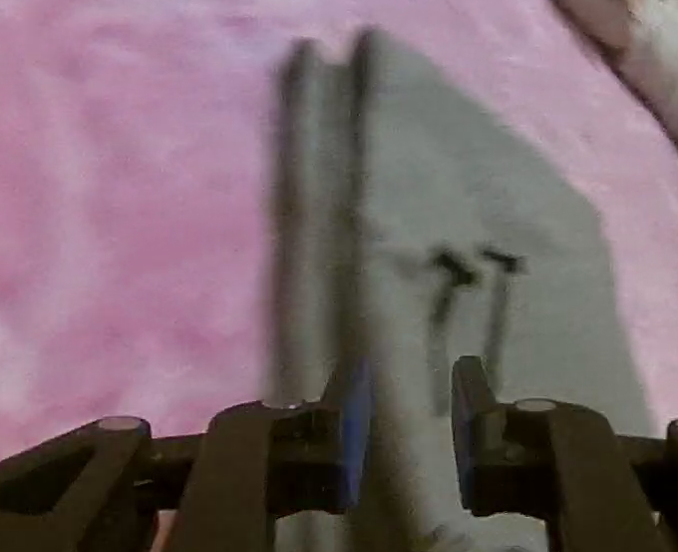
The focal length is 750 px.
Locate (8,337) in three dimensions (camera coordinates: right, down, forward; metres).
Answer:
(-0.080, 0.016, 0.168)

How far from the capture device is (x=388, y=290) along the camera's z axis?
0.785 feet

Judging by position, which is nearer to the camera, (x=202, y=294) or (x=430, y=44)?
(x=202, y=294)

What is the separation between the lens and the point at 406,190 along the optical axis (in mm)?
274

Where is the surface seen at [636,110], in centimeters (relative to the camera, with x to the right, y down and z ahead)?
(43.3, -23.7, 100.3)

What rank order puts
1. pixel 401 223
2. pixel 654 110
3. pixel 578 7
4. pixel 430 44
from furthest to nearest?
pixel 654 110
pixel 578 7
pixel 430 44
pixel 401 223

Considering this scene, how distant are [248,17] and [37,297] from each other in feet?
0.625

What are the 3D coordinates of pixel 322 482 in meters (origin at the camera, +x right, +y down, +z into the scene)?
(-0.003, 0.028, 0.100)

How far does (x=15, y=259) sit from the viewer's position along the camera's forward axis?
17.8 centimetres

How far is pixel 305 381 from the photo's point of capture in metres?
0.231

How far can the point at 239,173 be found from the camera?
10.48 inches

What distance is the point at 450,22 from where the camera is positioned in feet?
1.849

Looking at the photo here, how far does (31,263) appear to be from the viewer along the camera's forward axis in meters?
0.182

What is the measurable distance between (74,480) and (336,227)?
0.592 ft

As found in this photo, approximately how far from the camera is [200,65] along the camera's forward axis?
0.906 feet

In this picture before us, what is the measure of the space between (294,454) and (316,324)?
0.140 metres

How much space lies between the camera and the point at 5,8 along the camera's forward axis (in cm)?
20.7

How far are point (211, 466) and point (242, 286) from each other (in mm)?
157

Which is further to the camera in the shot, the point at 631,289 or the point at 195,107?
the point at 631,289

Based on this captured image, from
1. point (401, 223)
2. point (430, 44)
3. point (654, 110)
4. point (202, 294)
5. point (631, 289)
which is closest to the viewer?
point (202, 294)

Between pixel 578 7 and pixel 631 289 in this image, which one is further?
pixel 578 7

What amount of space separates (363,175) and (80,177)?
10.4 centimetres

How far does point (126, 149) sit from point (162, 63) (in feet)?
0.163
